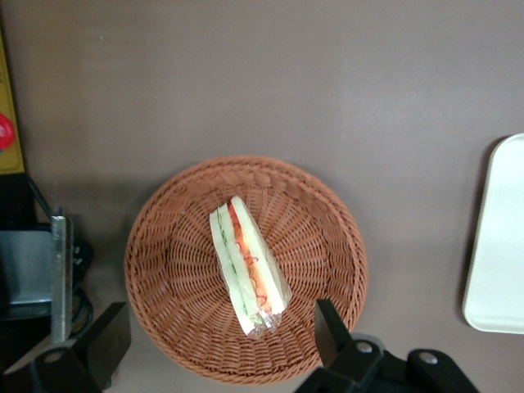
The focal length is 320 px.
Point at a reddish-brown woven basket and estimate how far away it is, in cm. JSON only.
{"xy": [172, 279], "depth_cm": 43.0}
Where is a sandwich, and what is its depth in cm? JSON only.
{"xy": [246, 265], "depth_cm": 33.2}
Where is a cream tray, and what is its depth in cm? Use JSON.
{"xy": [499, 238], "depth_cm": 41.1}
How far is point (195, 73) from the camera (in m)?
0.391
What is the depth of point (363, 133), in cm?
39.6
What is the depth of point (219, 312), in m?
0.433
